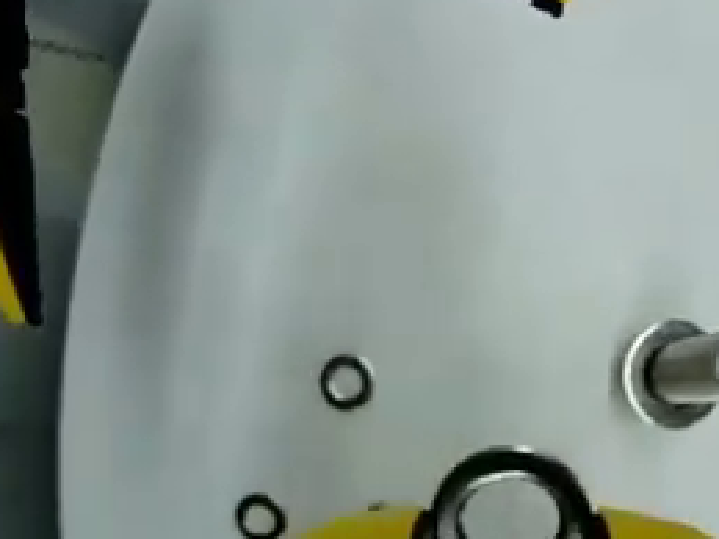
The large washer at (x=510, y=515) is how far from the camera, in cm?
It's roughly 18.0 cm from the lens.
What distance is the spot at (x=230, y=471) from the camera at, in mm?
It's about 201 mm away.
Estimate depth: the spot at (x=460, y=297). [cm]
It's roughly 19.9 cm from the lens.
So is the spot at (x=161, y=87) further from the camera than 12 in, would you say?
no
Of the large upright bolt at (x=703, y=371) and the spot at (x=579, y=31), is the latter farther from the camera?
yes
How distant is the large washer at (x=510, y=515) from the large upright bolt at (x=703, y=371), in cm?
Close to 8.7 cm.
